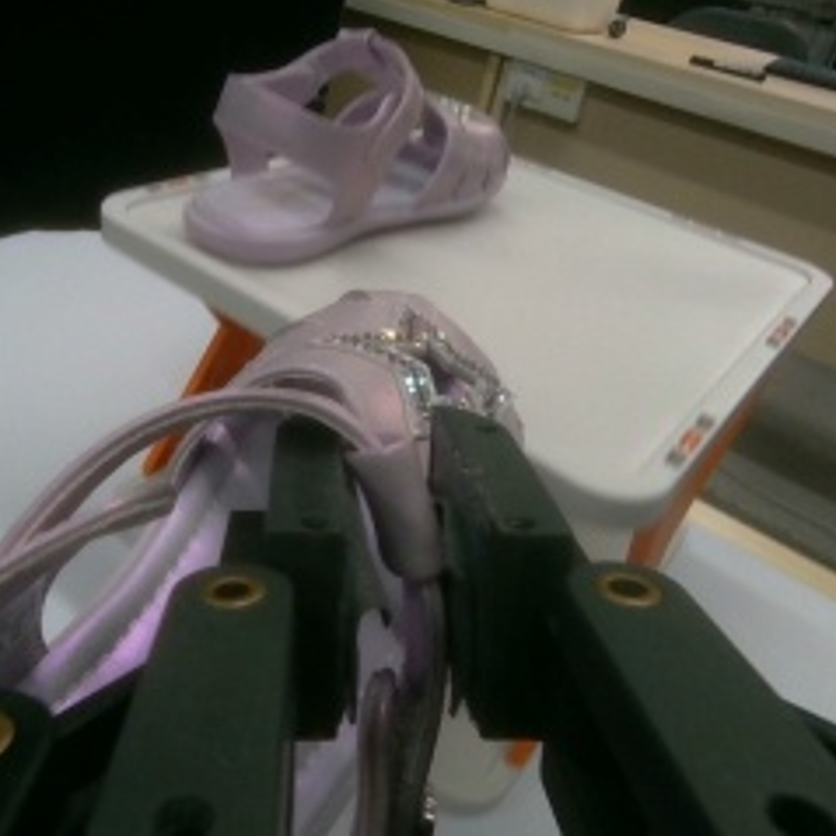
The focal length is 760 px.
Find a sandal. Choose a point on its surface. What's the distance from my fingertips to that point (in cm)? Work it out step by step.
Where the fingertips would meet: pixel (373, 460), depth: about 11.2 cm
Sandal: pixel (334, 166), depth: about 26.5 cm
Forward = object depth - fingertip depth = 26.5 - 11.2 = 15.3 cm
Right of the fingertips: about -0.2 cm
Down from the fingertips: about -9.4 cm
Total distance = sqrt(forward^2 + right^2 + down^2) = sqrt(15.3^2 + (-0.2)^2 + (-9.4)^2) = 18.0 cm
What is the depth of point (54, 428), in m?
0.454
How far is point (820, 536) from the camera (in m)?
1.559
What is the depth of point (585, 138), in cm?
153.0
